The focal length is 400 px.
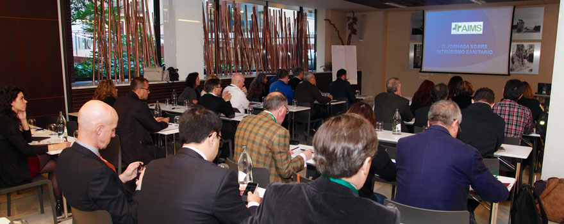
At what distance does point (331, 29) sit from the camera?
12219 mm

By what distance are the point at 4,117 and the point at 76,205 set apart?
2.06m

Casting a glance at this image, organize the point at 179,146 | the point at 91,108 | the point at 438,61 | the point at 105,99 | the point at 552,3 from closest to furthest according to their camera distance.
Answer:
the point at 91,108, the point at 105,99, the point at 179,146, the point at 552,3, the point at 438,61

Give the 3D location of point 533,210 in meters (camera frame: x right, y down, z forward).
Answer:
(1.84, 0.72, 2.91)

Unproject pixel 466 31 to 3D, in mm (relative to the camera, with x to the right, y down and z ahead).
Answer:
(5028, -2205, 10836)

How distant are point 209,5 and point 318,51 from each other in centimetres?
413

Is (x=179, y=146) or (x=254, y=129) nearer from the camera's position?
(x=254, y=129)

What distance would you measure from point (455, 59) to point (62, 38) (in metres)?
9.65

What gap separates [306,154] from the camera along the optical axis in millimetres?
3344

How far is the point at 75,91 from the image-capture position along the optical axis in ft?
21.8

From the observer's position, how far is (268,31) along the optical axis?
10.6 m

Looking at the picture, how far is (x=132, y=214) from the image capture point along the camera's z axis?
2281mm

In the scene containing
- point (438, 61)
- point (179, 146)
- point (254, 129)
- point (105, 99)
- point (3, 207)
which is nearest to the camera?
point (254, 129)

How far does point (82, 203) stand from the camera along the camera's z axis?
2.19m

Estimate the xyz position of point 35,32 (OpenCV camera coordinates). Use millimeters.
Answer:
(-3773, -1212, 6102)

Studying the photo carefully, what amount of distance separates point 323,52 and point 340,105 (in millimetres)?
3557

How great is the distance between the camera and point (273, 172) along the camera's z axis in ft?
10.5

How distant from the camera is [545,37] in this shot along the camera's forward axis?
380 inches

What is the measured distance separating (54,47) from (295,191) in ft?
20.6

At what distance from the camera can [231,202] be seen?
1828 millimetres

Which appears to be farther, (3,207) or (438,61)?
(438,61)

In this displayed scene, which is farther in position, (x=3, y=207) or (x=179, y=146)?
(x=179, y=146)

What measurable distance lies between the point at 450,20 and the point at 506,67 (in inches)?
76.4
